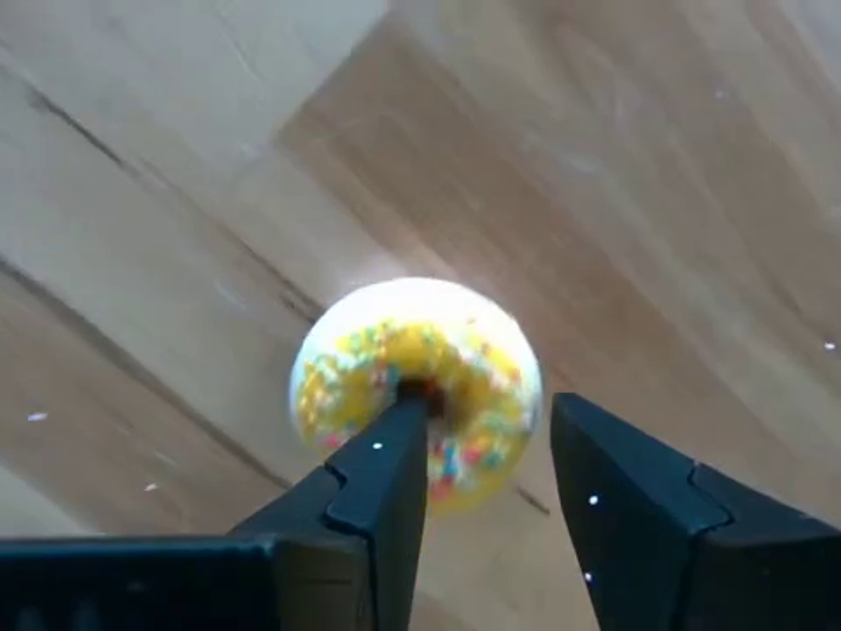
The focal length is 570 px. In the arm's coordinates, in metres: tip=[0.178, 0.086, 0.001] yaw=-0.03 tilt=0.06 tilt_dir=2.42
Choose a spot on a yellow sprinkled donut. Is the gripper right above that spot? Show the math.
Yellow sprinkled donut: pixel (479, 389)
Spot straight below the gripper: (498, 415)
Offset right in the image ≈ -0.004 m
Offset up in the image ≈ 0.008 m
Image right, in the arm's axes = (cos(yaw), sin(yaw)) = (cos(-0.03), sin(-0.03)) = (1.000, -0.030)
Image up, in the arm's axes = (-sin(yaw), cos(yaw)) = (0.030, 1.000)
Move = offset right × image right + offset up × image up = -0.004 × (1.000, -0.030) + 0.008 × (0.030, 1.000) = (-0.004, 0.008) m
Target = tip + move = (0.178, 0.086) + (-0.004, 0.008) = (0.174, 0.094) m
Length of the move = √((-0.004)² + 0.008²) = 0.009 m
Lined up (within 0.02 m)? 0.009 < 0.02, so yes
